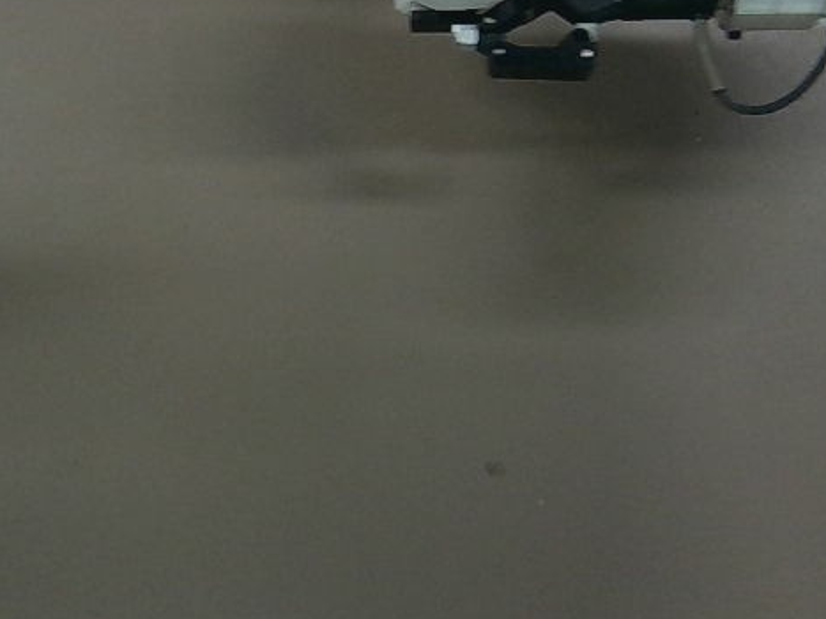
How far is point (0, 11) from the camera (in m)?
0.868
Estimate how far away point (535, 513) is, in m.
0.837
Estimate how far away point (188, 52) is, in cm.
86.2
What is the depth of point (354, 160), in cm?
85.4
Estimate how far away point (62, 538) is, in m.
0.839
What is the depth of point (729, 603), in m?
0.835
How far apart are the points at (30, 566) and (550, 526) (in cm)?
36.2
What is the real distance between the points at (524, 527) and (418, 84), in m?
0.320
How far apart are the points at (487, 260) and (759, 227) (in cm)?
19.5
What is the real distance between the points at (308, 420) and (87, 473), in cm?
15.8
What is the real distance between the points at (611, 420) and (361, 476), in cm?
17.9
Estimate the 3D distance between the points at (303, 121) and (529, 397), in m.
0.250
